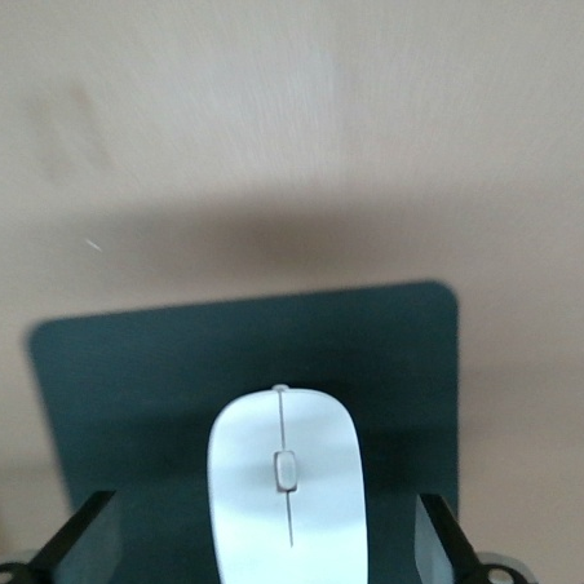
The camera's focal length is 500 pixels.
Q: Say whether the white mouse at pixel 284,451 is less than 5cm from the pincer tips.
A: Yes.
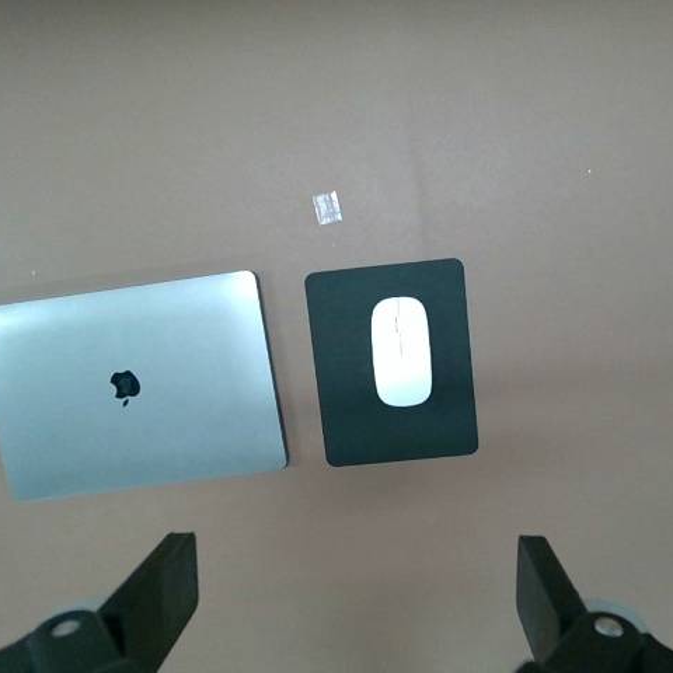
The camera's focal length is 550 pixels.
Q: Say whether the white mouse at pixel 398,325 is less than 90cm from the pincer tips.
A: Yes.
